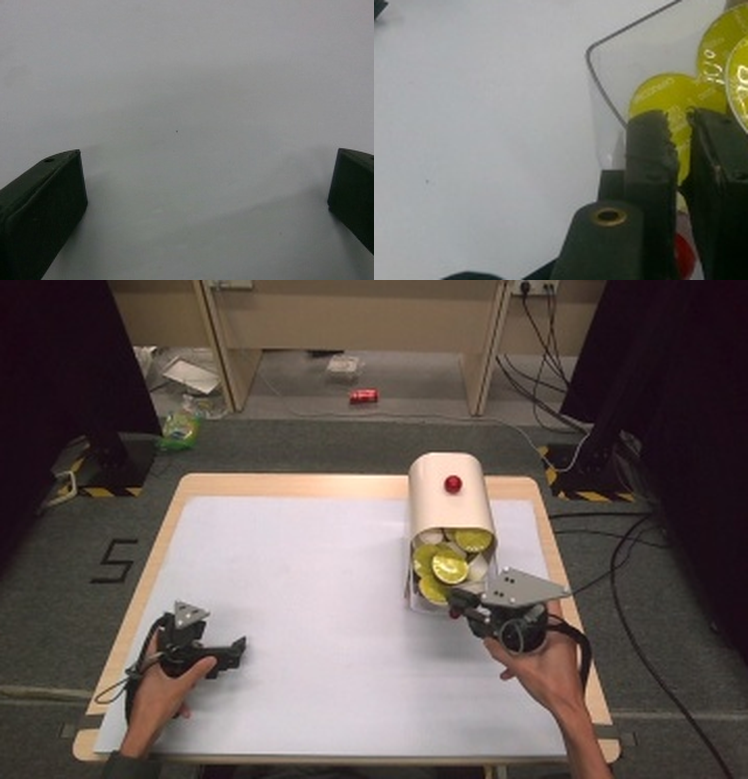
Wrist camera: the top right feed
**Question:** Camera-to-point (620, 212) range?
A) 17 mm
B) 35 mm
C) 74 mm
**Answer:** C) 74 mm

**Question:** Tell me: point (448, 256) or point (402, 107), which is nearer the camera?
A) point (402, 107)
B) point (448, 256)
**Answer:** B) point (448, 256)

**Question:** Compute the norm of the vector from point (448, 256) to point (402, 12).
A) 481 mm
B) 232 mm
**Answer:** B) 232 mm

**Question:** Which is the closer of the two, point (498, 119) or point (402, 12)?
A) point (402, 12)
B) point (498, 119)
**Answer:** B) point (498, 119)

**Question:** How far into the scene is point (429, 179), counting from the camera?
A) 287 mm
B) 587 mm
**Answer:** A) 287 mm

